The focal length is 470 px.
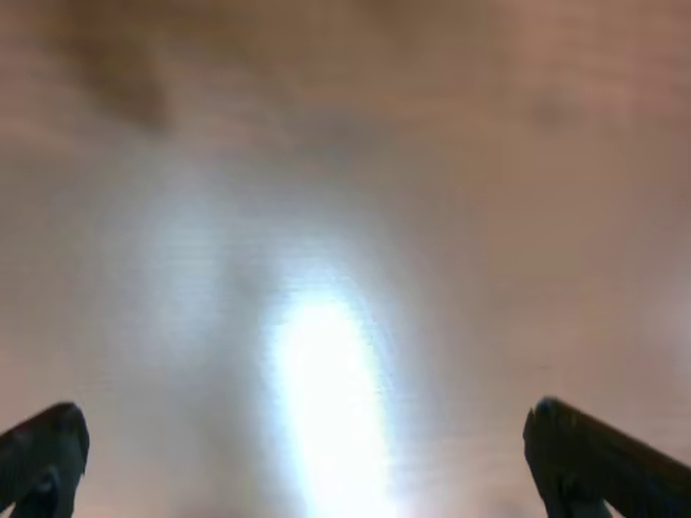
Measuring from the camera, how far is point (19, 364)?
0.598 ft

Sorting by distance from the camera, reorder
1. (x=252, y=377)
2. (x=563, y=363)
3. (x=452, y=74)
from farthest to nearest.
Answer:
1. (x=563, y=363)
2. (x=252, y=377)
3. (x=452, y=74)

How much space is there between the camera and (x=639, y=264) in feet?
0.737

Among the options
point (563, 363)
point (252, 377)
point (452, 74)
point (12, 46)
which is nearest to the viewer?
point (12, 46)

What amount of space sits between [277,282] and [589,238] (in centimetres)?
13.8

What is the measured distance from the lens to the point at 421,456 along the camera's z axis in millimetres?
250

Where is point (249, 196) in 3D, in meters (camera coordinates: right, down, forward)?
(-0.036, -0.024, 0.174)

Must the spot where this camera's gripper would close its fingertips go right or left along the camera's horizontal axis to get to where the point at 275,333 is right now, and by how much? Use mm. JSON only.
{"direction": "left", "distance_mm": 22}

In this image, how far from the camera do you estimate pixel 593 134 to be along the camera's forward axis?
0.631ft

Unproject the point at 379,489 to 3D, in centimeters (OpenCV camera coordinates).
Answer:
(1.8, 12.5, 25.4)

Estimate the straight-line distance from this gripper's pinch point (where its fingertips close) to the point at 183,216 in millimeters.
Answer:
106

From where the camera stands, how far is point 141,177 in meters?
0.163

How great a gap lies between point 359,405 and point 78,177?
0.516 ft

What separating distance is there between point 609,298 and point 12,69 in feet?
0.853

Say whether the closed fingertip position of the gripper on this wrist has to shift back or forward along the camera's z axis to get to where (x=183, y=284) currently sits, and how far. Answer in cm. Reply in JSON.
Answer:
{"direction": "forward", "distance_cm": 8.8}

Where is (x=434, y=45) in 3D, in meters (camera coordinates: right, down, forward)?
(0.030, -0.075, 0.166)

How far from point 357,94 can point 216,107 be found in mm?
50

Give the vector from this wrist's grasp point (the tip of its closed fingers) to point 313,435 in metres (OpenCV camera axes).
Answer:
(-0.008, 0.053, 0.134)

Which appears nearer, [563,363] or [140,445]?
[140,445]

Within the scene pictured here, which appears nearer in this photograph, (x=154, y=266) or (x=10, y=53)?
(x=10, y=53)

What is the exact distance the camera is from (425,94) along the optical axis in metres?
0.172

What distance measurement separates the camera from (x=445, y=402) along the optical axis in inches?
9.32

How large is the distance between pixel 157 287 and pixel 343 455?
0.129 m

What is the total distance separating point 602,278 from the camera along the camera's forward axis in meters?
0.223

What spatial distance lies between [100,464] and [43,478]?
0.161m

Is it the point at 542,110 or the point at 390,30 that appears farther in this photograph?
the point at 542,110

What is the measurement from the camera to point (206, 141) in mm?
163
